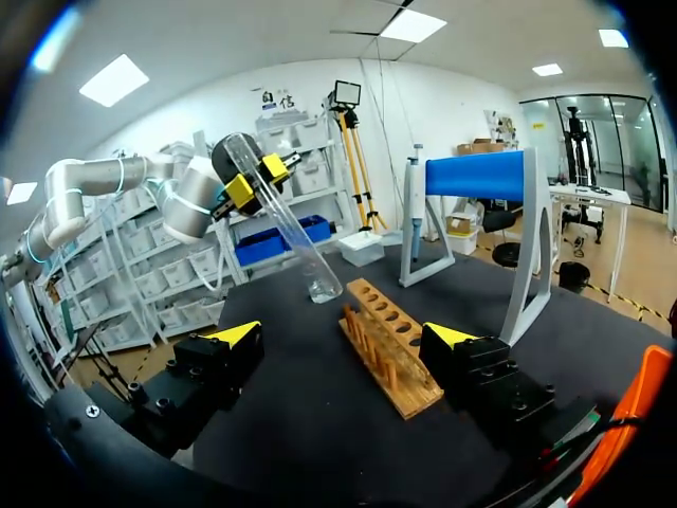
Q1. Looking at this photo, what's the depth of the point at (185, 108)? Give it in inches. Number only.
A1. 66.8

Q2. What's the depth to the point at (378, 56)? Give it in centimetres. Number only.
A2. 217.7

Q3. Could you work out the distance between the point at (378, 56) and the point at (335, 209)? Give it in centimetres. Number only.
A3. 224.5

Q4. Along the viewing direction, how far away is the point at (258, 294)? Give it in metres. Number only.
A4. 0.652

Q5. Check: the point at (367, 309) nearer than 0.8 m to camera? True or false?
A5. true

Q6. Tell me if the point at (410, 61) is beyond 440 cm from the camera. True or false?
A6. false

